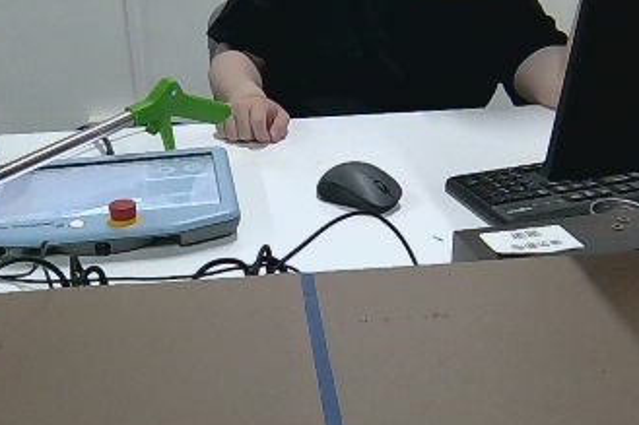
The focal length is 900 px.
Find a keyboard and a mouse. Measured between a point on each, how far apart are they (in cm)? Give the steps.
Keyboard: pixel (504, 195), depth ~ 101.8 cm
Mouse: pixel (356, 185), depth ~ 103.7 cm
Gap across the image ~ 16.6 cm
Depth gap = 103.7 - 101.8 = 1.9 cm
Distance = sqrt(gap across the image**2 + depth gap**2) = sqrt(16.6**2 + 1.9**2) = 16.7 cm
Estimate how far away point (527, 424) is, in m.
0.518
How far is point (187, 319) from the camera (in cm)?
63.1
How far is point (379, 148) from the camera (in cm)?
121.2
